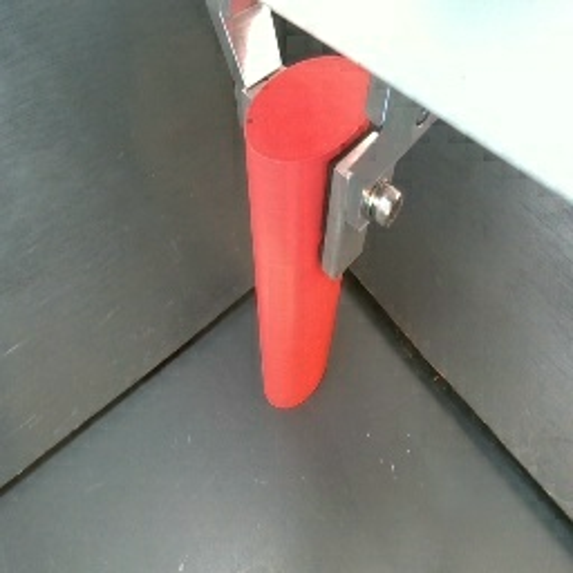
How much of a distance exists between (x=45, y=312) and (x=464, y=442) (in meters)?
0.26

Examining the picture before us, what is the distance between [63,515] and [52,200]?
0.454 feet

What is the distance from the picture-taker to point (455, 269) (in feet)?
0.73

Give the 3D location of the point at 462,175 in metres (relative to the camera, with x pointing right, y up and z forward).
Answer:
(0.117, 0.054, 0.223)

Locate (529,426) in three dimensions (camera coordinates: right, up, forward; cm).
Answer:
(14.0, -5.8, 19.5)

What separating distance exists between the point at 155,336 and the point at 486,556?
0.22 meters

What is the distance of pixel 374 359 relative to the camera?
243 mm

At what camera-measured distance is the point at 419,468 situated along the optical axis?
209mm

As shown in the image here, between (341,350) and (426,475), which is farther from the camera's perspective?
(341,350)

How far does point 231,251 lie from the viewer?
9.95 inches

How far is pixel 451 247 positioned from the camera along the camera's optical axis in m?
0.22

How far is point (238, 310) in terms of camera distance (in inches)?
10.38

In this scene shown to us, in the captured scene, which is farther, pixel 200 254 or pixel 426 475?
pixel 200 254

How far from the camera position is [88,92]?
0.682 feet

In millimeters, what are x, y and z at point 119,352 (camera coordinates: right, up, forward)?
(-103, -31, 225)

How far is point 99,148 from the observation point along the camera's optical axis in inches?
8.36

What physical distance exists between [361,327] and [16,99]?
23.7 cm

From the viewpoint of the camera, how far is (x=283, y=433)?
0.726 ft

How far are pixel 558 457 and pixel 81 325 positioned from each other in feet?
0.91

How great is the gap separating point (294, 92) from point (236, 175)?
0.12m
